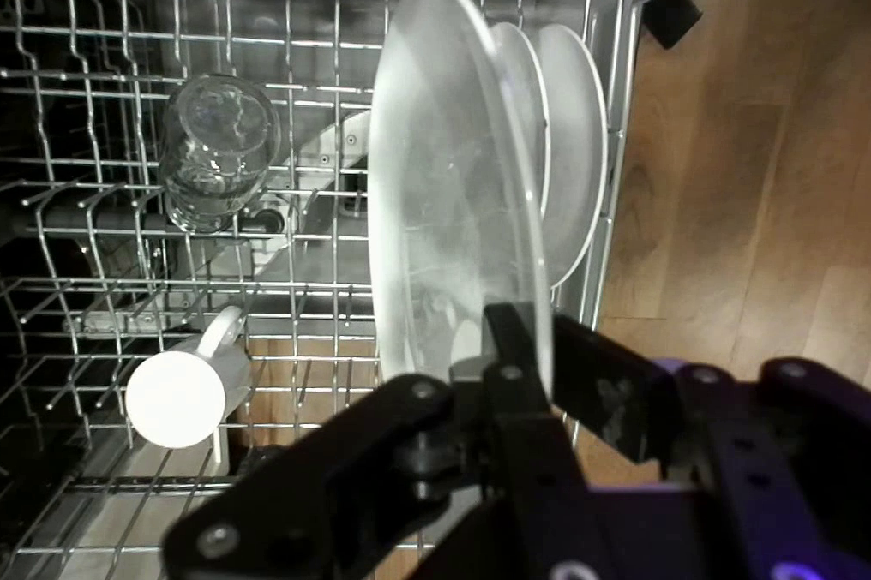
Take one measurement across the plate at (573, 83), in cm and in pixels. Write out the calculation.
Actual span ≈ 15.9 cm
Edges: (569, 29), (577, 263)
Apparent span = √((577 − 569)² + (263 − 29)²) = 234 px
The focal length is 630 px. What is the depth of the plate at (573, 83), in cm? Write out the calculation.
Depth = focal length × actual span / apparent span = 630 × 15.9 / 234 = 42.8 cm
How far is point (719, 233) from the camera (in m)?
1.235
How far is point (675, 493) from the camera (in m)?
0.094
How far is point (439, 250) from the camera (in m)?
0.225
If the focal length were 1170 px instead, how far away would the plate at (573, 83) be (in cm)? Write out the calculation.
Depth = focal length × actual span / apparent span = 1170 × 15.9 / 234 = 79.5 cm
